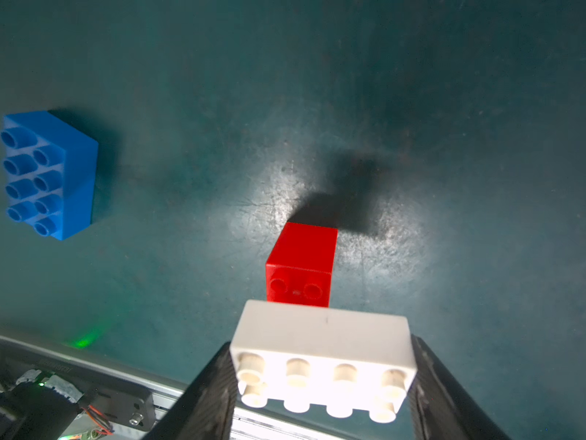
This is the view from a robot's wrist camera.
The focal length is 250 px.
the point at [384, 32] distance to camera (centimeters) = 10
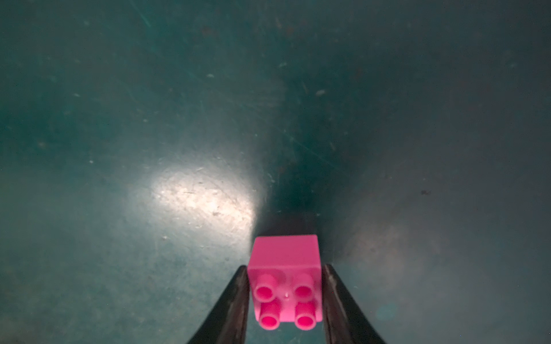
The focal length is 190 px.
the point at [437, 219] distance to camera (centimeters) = 9
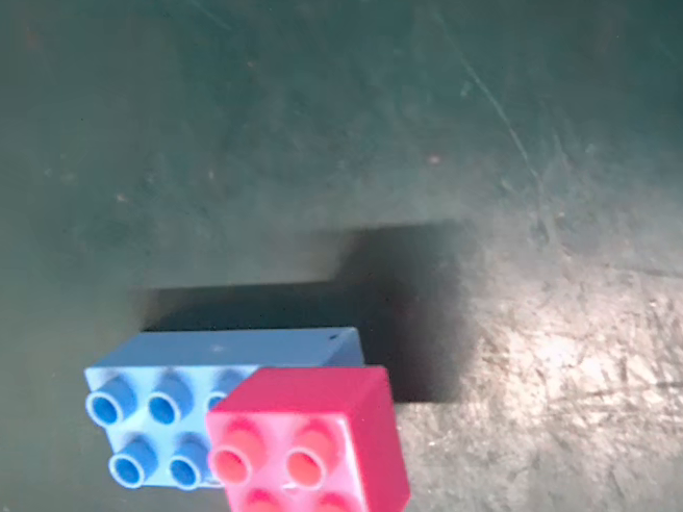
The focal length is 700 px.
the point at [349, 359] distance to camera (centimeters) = 17
